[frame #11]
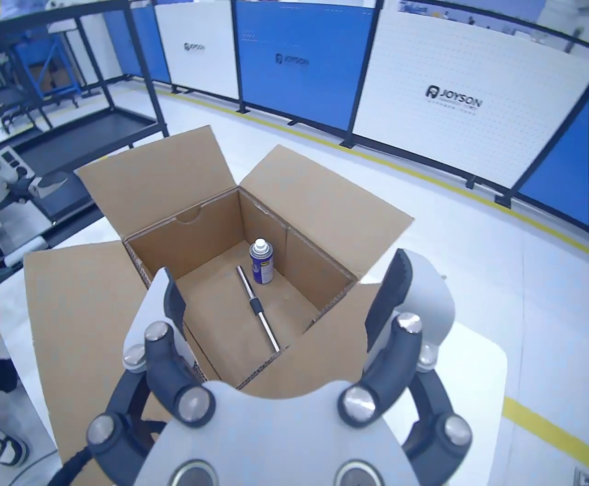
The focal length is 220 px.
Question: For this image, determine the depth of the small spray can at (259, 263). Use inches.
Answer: 16.8 inches

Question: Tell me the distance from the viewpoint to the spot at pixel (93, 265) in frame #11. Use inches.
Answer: 12.0 inches

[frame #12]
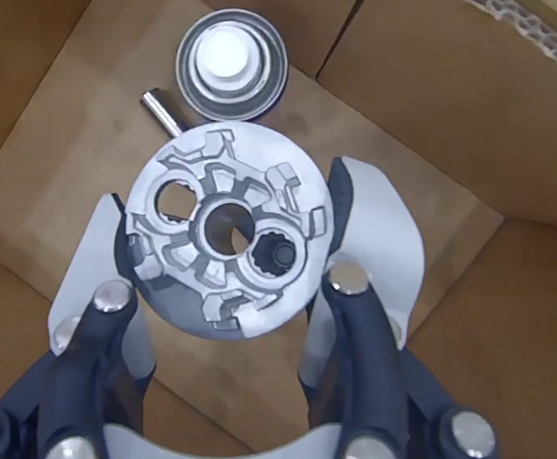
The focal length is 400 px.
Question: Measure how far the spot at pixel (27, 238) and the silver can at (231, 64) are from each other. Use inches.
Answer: 8.2 inches

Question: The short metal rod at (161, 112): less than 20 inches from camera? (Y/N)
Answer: Y

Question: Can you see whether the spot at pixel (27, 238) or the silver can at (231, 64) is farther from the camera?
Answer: the spot at pixel (27, 238)

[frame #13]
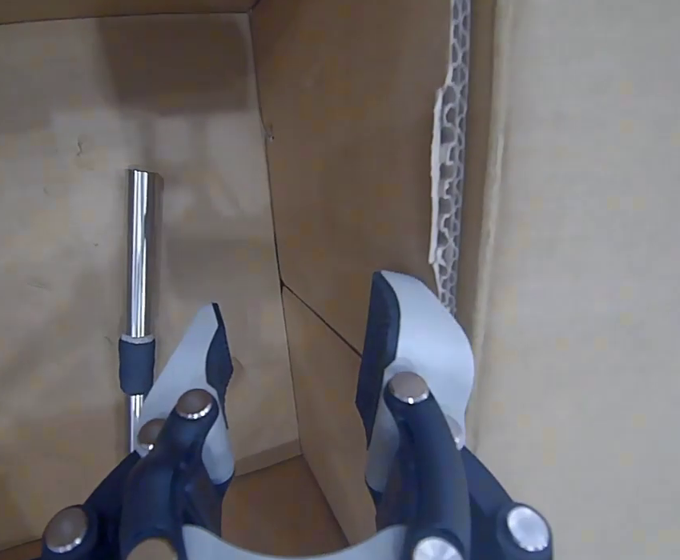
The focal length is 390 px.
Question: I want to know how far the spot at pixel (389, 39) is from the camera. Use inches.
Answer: 4.5 inches

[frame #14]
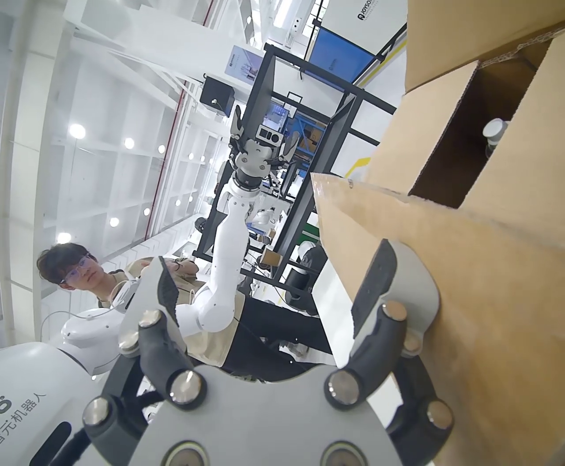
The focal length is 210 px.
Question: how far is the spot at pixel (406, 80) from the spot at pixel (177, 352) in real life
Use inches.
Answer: 13.7 inches

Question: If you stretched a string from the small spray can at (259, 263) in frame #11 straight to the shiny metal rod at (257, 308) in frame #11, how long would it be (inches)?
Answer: 3.5 inches

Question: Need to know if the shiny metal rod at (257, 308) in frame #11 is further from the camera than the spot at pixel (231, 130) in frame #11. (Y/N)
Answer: N

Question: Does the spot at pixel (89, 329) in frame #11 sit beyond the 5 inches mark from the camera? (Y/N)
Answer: Y

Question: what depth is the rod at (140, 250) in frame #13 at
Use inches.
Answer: 8.0 inches

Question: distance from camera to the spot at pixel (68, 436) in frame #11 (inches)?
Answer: 6.7 inches

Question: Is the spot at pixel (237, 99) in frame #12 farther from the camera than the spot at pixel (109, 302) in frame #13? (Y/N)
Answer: N

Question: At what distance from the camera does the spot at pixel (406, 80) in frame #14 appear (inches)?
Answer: 9.7 inches

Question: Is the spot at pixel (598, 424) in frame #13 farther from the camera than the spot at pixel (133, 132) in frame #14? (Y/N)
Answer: N

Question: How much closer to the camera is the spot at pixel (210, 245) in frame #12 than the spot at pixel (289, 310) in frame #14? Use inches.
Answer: 39.6 inches

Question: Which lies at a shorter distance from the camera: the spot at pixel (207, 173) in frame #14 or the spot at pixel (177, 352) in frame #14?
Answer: the spot at pixel (177, 352) in frame #14

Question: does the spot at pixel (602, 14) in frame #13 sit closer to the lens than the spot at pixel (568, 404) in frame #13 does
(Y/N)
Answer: Y

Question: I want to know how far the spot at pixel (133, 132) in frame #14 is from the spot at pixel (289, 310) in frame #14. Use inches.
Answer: 173.8 inches

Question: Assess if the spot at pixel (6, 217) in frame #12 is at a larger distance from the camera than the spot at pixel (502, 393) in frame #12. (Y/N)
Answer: Y

